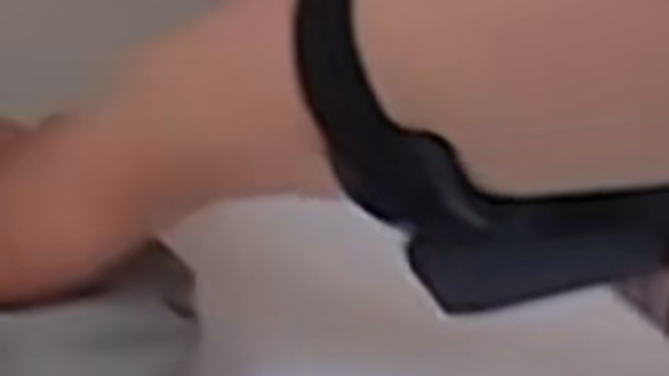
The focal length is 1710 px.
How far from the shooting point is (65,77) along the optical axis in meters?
0.836

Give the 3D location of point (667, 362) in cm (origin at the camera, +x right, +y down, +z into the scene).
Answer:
(9.9, 5.2, 51.5)

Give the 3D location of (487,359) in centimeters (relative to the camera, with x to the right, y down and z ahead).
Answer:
(4.6, 5.2, 52.0)

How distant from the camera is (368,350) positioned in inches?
20.51

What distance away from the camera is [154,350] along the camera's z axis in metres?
0.473

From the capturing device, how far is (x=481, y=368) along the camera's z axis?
52.0cm

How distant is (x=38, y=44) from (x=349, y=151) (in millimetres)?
441

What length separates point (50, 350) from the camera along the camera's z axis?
0.470 meters

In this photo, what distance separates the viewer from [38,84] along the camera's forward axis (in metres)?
0.833

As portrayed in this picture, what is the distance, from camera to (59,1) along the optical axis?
808 millimetres

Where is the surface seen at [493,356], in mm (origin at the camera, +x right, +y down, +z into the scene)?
(48, 51, 520)

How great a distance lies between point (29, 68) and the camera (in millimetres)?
828

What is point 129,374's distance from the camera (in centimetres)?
46.5
